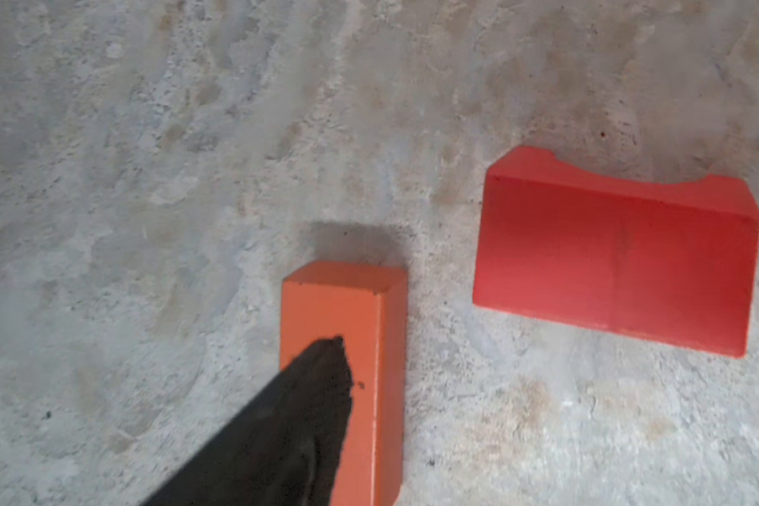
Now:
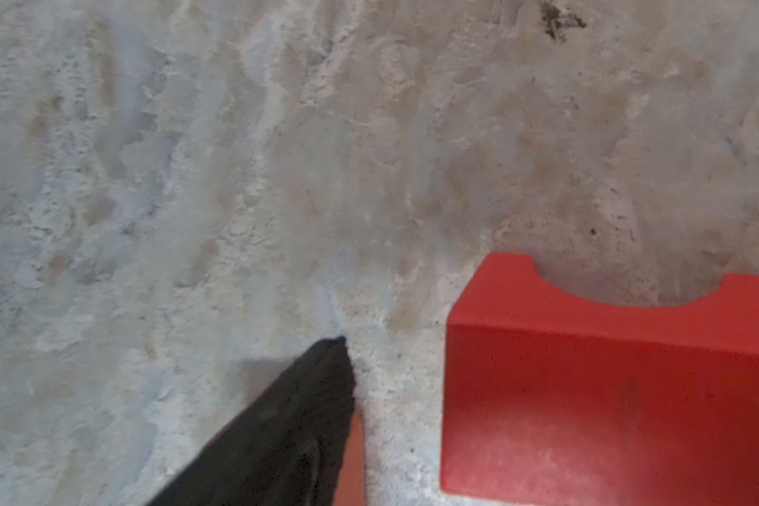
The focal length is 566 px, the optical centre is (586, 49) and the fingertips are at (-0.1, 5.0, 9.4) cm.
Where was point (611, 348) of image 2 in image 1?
[610, 205]
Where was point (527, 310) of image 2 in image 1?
[546, 172]
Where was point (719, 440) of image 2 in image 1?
[691, 280]
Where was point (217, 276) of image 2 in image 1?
[299, 152]
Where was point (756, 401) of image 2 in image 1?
[722, 249]
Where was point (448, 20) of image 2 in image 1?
out of view
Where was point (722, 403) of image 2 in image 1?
[696, 250]
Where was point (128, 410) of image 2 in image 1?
[220, 256]
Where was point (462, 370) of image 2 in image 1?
[492, 215]
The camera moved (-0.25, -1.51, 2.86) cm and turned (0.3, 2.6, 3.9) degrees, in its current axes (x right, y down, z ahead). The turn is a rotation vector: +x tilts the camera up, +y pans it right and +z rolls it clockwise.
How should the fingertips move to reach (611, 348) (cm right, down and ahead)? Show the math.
Same point in image 1: (610, 205)
Lens distortion: small
Corrected for the turn = (610, 205) rotated by (-0.3, -2.6, -3.9) degrees = (595, 207)
Disparity in y = 207 - 348 = -141 px
Pixels from centre = 207 - 49 = 158 px
Depth = (focal length * move down - pixels from centre * move ahead) / disparity = (566 * (-1.51) - 158 * 2.86) / (-141) = (-854.66 - 451.88) / (-141) = -1306.54 / (-141) = 9.3 cm
Right of the camera ≈ 0.4 cm
Down from the camera ≈ 4.6 cm
From the fingertips = (right, down, depth) - fingertips = (0.4, 4.6, 9.3) - (-0.1, 5.0, 9.4) = (0.5, -0.4, -0.1) cm
Between the fingers? yes
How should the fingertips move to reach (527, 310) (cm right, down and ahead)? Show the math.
Same point in image 1: (546, 172)
Lens distortion: small
Corrected for the turn = (546, 172) rotated by (-0.3, -2.6, -3.9) degrees = (529, 179)
Disparity in y = 179 - 310 = -131 px
Pixels from centre = 179 - 49 = 130 px
Depth = (focal length * move down - pixels from centre * move ahead) / disparity = (566 * (-1.51) - 130 * 2.86) / (-131) = (-854.66 - 371.8) / (-131) = -1226.46 / (-131) = 9.4 cm
Right of the camera ≈ -1.0 cm
Down from the camera ≈ 4.0 cm
From the fingertips = (right, down, depth) - fingertips = (-1.0, 4.0, 9.4) - (-0.1, 5.0, 9.4) = (-0.9, -1.0, 0.0) cm
Between the fingers? yes
